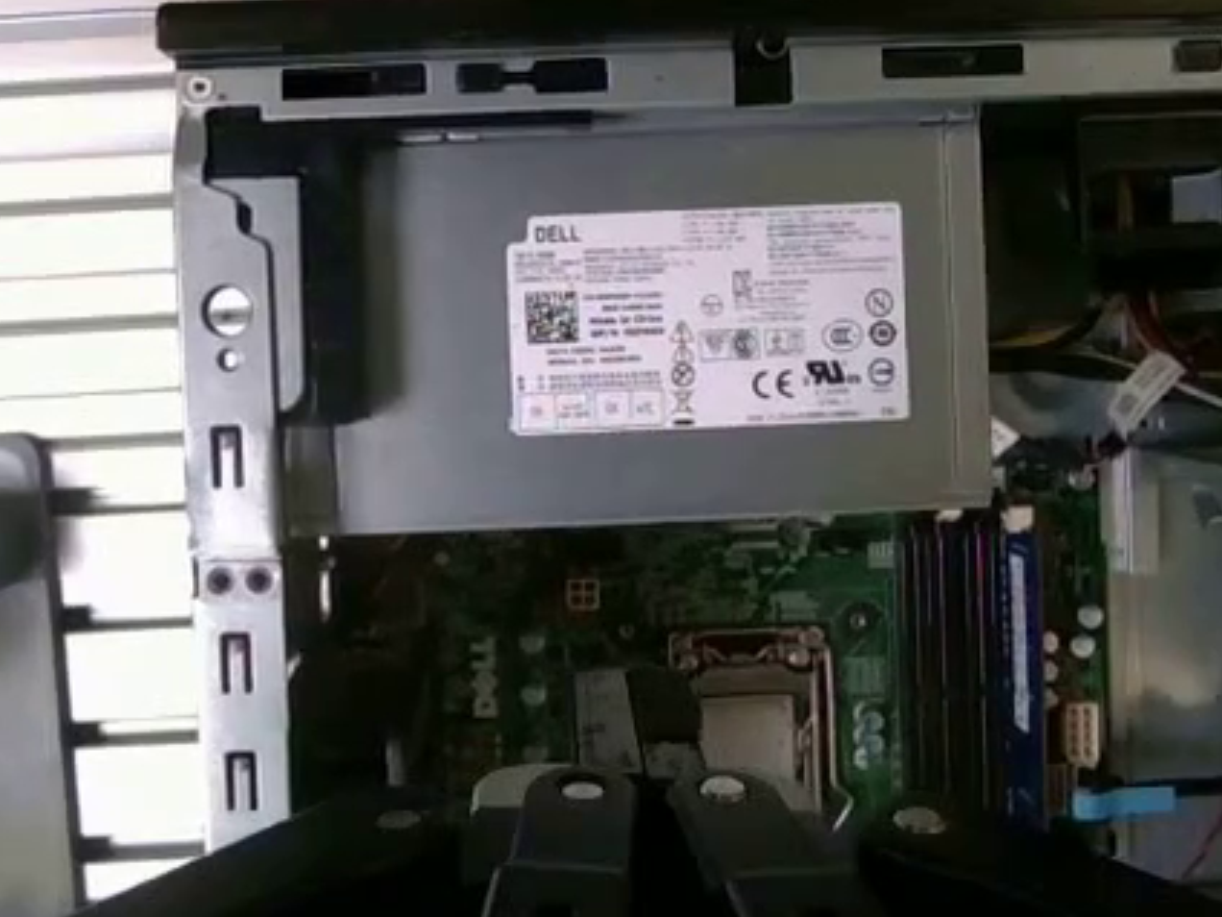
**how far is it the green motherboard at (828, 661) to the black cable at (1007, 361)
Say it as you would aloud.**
Eleven centimetres

